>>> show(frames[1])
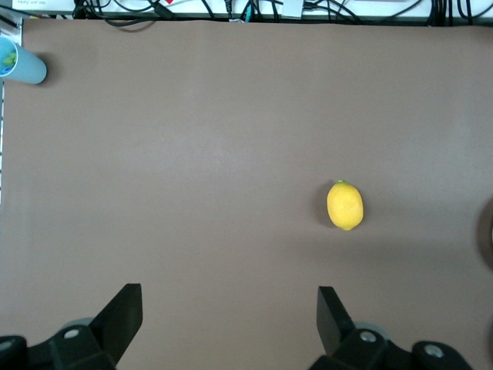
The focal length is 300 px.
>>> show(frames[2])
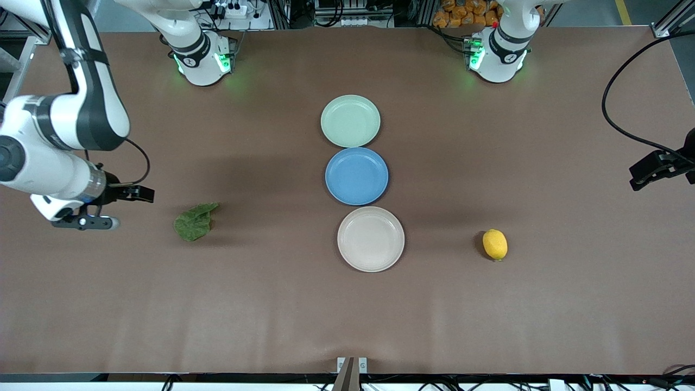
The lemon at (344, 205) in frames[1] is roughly 6.5 cm across.
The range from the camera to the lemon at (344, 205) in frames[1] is 52.9 cm.
